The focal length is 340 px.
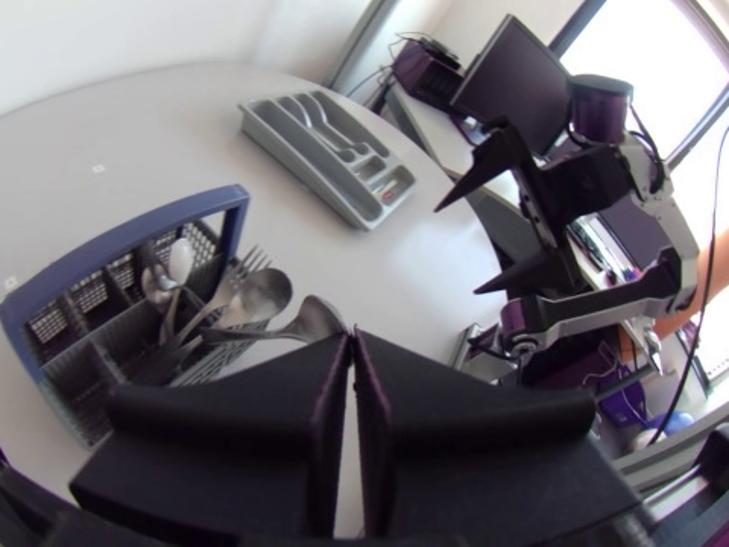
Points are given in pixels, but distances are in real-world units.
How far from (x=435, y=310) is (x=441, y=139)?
806mm

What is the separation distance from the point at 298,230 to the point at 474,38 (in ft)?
6.477

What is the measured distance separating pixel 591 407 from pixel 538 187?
0.250 metres

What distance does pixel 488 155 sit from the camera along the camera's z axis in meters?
0.260

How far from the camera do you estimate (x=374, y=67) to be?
4.620 ft

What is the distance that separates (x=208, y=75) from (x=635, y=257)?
215.3 cm

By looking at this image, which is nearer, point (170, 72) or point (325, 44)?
point (170, 72)

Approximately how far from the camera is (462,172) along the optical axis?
1.087 m

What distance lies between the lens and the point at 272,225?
52.9 centimetres

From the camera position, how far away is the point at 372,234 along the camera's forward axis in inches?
25.31

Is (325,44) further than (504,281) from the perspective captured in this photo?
Yes

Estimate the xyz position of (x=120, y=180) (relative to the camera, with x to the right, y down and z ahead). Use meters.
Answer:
(-0.370, -0.136, 0.413)

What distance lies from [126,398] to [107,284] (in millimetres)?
317

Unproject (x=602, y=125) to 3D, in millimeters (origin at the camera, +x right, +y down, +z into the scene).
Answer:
(203, -119, 220)

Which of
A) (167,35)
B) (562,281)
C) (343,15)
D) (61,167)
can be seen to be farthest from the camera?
(343,15)

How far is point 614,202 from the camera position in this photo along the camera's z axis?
0.199 m

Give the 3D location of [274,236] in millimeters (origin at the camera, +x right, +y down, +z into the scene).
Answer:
(-140, -57, 519)

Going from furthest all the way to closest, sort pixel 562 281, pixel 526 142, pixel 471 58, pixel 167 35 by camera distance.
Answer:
1. pixel 471 58
2. pixel 526 142
3. pixel 167 35
4. pixel 562 281

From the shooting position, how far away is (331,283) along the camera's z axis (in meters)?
0.526

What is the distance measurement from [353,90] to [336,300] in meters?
1.216

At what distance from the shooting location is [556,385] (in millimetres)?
1648

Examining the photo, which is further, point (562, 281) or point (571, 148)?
point (571, 148)

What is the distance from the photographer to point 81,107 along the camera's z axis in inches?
16.84
